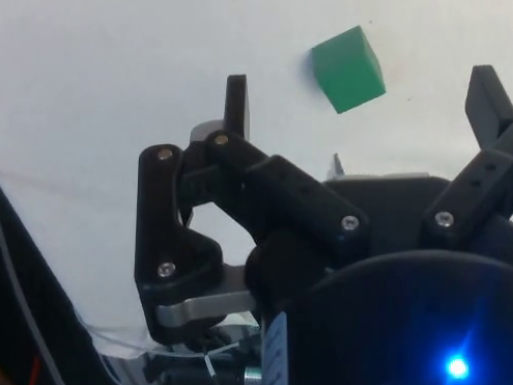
need width of the cube at (x=346, y=67)
Answer:
About 2.3 inches.
Compute the depth of the cube at (x=346, y=67) in camera coordinates.
Answer:
Its depth is about 22.1 inches.
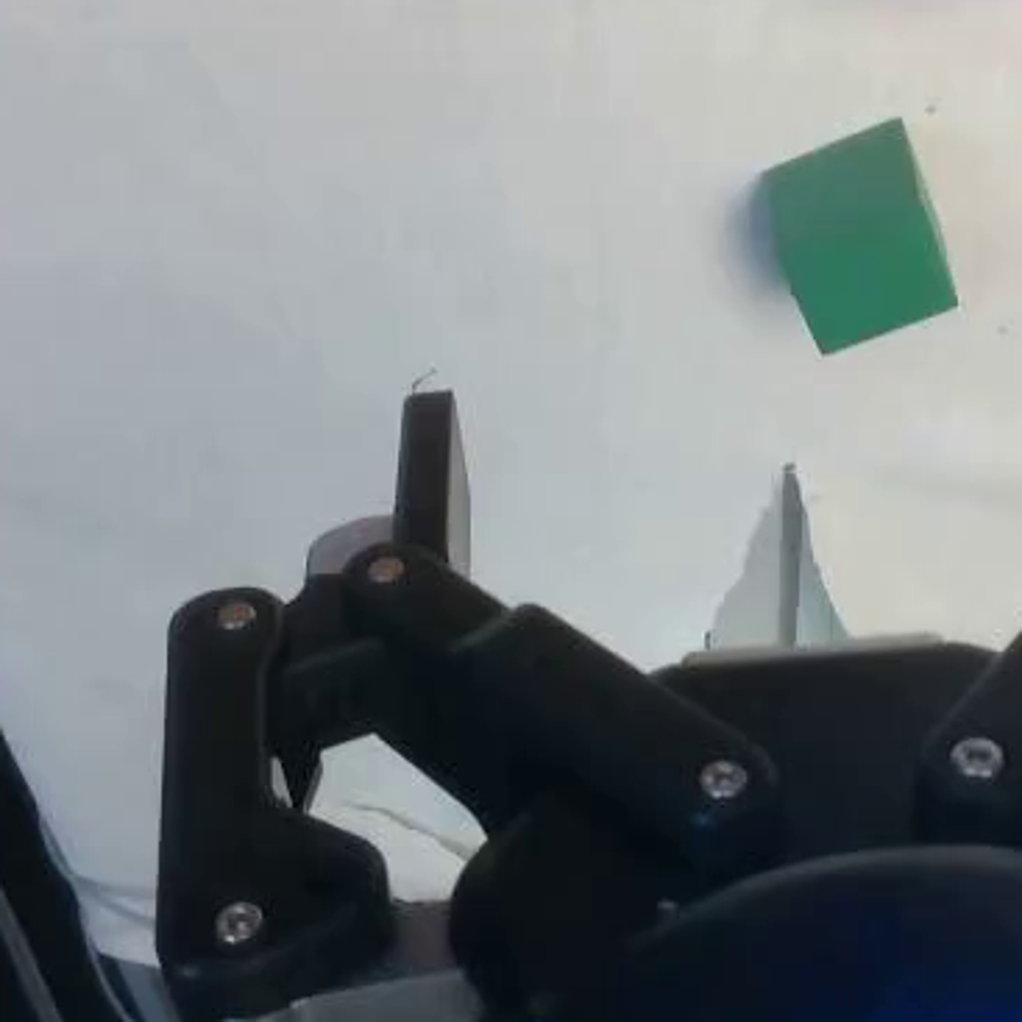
Compute the depth of the cube at (x=853, y=224) in camera coordinates.
Answer:
Its depth is about 22.2 inches.
